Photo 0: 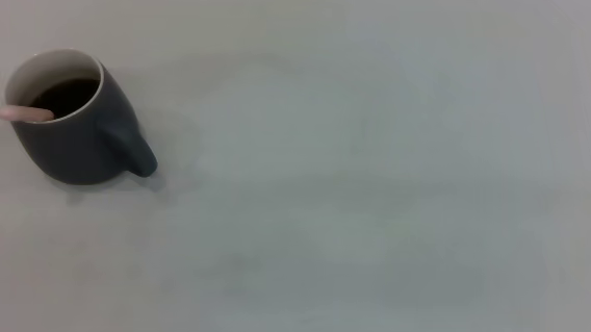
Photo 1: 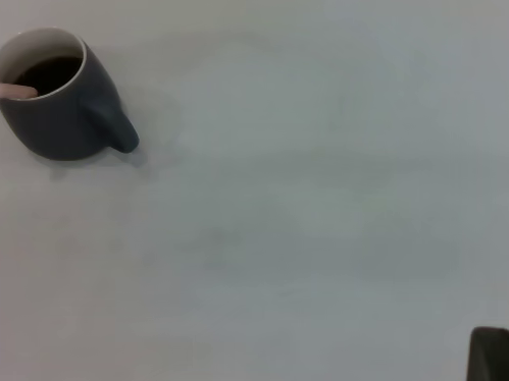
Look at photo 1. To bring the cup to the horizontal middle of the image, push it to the right.
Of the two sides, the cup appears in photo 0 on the left.
